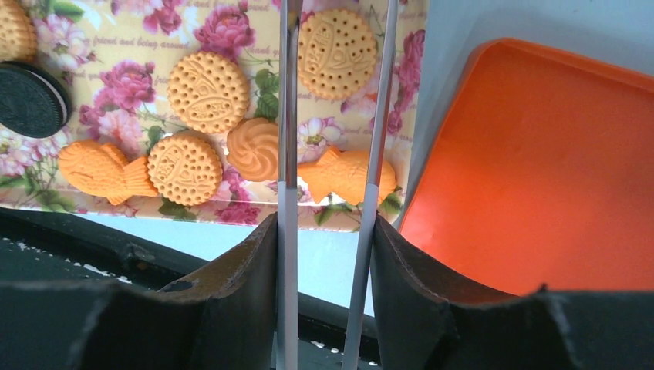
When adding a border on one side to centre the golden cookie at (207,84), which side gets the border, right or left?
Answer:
left
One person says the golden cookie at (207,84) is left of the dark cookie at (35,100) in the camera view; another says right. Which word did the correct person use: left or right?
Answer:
right
